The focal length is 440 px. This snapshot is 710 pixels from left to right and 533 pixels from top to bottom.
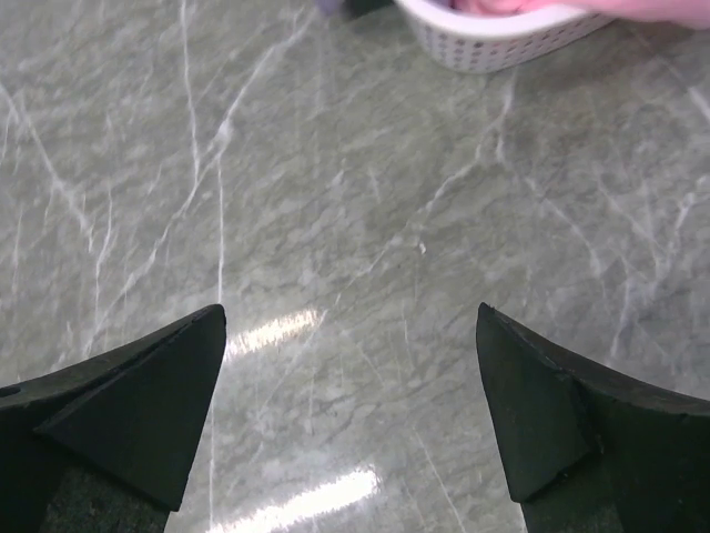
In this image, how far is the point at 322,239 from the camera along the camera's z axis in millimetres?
329

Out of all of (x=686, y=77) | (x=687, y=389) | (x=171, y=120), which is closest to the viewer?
(x=687, y=389)

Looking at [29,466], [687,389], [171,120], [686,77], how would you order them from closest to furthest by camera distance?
[29,466]
[687,389]
[686,77]
[171,120]

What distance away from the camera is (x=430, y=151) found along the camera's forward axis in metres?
0.327

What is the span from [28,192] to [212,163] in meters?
0.169

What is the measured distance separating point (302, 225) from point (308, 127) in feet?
0.261

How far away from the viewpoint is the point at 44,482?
0.067m

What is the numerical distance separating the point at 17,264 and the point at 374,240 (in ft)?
0.991

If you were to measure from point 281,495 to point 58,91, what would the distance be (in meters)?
0.387

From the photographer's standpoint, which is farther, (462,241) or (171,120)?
(171,120)

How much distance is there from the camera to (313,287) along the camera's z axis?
12.80 inches

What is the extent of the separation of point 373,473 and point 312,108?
276 millimetres

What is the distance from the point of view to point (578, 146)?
1.028 ft

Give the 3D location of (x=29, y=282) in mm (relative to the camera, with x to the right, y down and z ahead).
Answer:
(-278, 15, 359)

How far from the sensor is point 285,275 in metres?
0.329

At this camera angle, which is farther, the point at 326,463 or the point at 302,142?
the point at 302,142

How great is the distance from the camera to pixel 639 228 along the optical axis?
30.0 cm

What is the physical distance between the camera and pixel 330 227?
0.330m

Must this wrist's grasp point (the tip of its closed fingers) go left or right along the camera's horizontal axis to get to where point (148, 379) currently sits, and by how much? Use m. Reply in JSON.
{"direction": "left", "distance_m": 0.043}

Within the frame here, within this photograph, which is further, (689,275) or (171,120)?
(171,120)

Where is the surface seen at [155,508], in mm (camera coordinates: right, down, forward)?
(-49, 58, 102)

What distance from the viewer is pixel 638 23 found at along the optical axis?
0.320 metres

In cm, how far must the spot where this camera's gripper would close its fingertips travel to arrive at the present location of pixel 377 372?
17.2

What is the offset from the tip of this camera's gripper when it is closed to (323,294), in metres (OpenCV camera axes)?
(-0.024, 0.004, 0.174)

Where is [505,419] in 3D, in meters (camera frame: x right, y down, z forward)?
(0.039, 0.042, 0.118)

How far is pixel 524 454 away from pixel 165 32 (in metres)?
0.421

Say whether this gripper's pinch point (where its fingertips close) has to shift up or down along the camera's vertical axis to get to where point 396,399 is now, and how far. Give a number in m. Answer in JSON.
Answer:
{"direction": "down", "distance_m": 0.076}
